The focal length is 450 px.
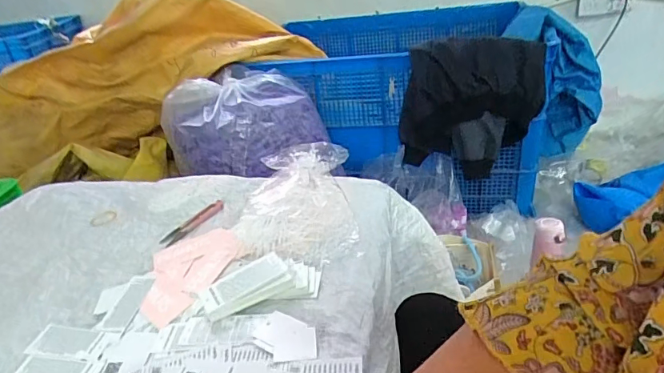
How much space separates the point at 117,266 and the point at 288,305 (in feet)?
0.819

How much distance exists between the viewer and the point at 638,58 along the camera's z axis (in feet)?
5.280

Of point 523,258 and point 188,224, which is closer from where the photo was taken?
point 188,224

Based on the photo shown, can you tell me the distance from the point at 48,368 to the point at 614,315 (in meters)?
0.498

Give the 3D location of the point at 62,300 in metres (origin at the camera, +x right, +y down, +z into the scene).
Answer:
(-0.322, 0.136, 0.539)

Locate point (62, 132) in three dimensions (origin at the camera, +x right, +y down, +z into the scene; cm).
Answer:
(-74.2, -14.9, 124.2)

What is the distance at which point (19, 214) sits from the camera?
0.710m

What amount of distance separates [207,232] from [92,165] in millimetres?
719

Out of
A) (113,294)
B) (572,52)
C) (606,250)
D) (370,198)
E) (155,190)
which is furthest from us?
(572,52)

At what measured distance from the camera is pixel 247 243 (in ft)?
1.790

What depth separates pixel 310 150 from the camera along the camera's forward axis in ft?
2.339

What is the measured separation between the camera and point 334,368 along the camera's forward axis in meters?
0.404

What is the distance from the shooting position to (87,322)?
501 millimetres

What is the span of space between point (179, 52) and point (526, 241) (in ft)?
3.585

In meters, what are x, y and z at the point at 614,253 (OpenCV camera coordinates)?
(0.162, 0.038, 0.257)

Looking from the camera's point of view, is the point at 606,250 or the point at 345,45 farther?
the point at 345,45

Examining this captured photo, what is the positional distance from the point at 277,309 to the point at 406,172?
906 mm

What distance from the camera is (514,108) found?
1192 mm

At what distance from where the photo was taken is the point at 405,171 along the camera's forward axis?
1.320 m

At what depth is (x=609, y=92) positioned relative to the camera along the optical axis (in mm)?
1661

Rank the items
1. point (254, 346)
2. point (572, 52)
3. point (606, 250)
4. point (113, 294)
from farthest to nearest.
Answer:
point (572, 52), point (113, 294), point (254, 346), point (606, 250)

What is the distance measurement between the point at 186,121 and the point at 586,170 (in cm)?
126.1
